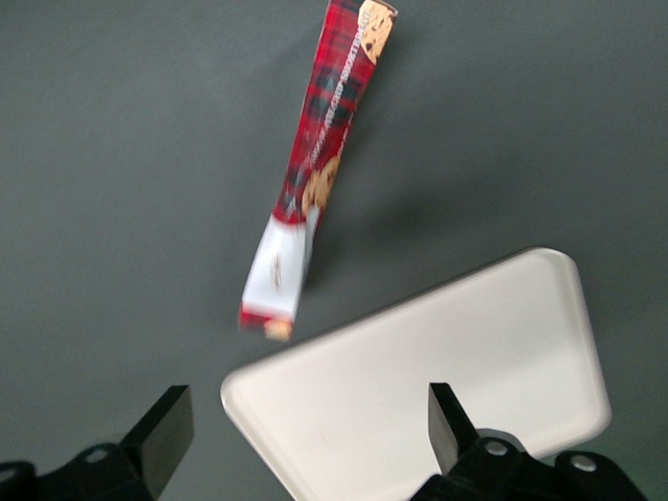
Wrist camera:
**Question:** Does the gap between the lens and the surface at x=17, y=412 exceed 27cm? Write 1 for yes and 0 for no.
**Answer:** 1

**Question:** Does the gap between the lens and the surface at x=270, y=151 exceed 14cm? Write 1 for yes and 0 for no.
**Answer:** 1

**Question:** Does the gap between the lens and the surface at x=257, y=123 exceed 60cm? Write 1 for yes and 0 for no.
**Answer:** 0

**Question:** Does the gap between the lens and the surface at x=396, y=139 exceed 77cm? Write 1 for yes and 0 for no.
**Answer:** 0

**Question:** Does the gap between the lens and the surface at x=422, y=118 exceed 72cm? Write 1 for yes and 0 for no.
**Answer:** 0

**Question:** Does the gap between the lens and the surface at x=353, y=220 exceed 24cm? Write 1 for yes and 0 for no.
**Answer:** 1

